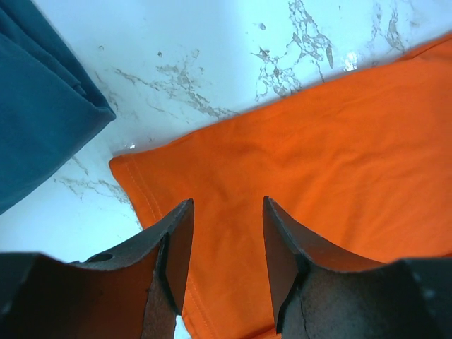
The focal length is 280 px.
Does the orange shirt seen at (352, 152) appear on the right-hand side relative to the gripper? yes
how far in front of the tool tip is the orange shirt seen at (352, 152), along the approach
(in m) 0.092 m forward.
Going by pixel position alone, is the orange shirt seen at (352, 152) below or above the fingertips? Above.
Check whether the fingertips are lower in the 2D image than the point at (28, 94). Yes.
